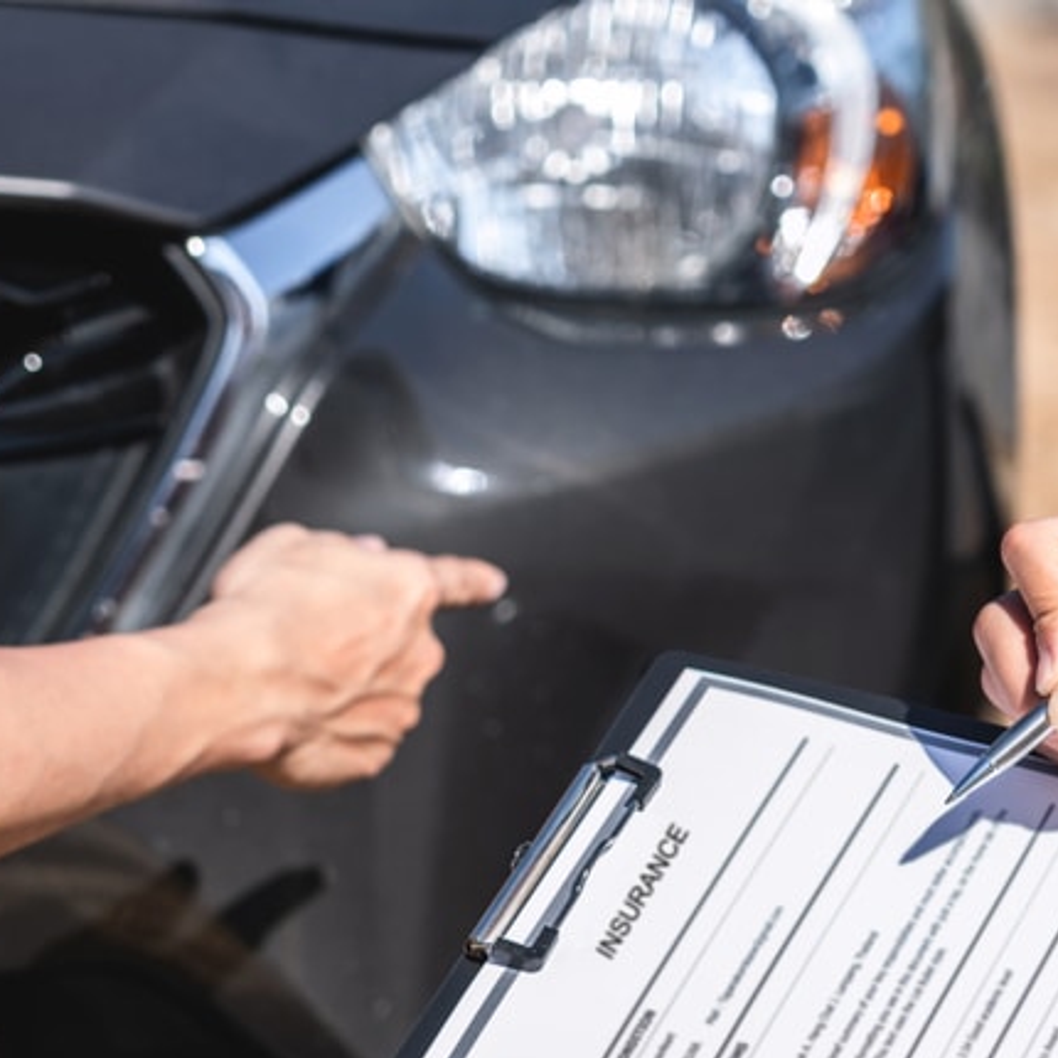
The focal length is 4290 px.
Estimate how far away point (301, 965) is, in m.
1.525
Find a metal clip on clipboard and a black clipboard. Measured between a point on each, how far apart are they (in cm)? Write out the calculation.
Metal clip on clipboard: at (559, 862), depth: about 125.5 cm
Black clipboard: at (1034, 1019), depth: about 119.3 cm
Offset across the image: about 13.8 cm
Depth offset = 125.5 - 119.3 = 6.2 cm
Total distance = sqrt(offset across the image^2 + depth offset^2) = sqrt(13.8^2 + 6.2^2) = 15.1 cm
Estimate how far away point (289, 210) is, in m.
1.543
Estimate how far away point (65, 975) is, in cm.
152.2
